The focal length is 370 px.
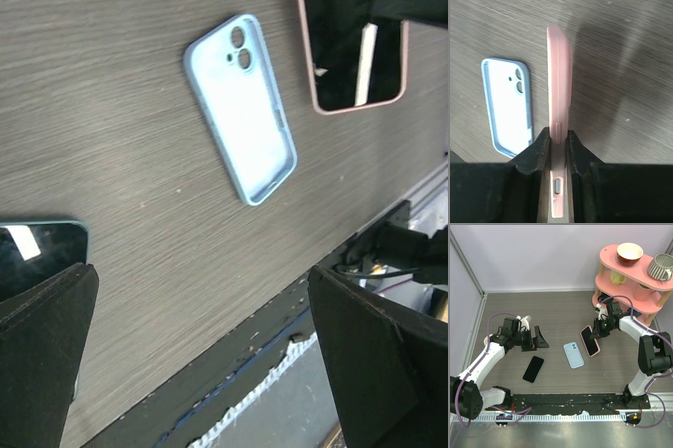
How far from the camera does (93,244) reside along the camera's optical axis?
25.5 cm

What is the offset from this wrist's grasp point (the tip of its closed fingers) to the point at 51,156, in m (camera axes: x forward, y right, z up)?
(0.071, -0.097, 0.060)

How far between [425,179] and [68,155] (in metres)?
0.639

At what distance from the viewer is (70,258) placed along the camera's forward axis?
235 mm

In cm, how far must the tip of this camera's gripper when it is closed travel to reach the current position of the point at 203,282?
19.7

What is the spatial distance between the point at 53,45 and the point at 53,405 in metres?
0.192

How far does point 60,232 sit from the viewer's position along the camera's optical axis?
8.89 inches

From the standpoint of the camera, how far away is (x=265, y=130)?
342 mm

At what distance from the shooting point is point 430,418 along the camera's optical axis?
71mm

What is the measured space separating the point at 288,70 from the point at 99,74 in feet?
0.625

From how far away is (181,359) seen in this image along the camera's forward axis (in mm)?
348

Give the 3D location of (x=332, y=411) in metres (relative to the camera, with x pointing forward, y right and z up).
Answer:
(0.648, 0.192, -0.331)

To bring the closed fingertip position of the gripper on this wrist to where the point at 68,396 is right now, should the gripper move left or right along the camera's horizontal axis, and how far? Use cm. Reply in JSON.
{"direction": "left", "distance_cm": 4.1}

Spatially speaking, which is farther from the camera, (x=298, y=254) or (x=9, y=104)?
(x=298, y=254)

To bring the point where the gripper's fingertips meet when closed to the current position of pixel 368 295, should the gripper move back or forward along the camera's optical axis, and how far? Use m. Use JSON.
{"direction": "back", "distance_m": 0.044}

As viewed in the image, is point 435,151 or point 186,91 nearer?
point 186,91

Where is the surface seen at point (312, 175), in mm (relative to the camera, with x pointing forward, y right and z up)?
(418, 99, 55)

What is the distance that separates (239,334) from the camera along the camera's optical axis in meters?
0.402

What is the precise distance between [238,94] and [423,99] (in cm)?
40.7

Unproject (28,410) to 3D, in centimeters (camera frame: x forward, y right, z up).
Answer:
(9.0, -5.0, -4.7)

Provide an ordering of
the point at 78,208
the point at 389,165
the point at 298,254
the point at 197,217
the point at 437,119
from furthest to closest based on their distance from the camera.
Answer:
1. the point at 437,119
2. the point at 389,165
3. the point at 298,254
4. the point at 197,217
5. the point at 78,208

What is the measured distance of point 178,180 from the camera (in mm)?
292

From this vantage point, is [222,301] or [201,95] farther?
[222,301]

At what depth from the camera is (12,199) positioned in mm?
211

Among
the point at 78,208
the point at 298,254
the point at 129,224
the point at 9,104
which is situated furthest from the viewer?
the point at 298,254

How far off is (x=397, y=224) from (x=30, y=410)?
61.8 cm

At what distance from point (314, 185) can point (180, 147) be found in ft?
0.651
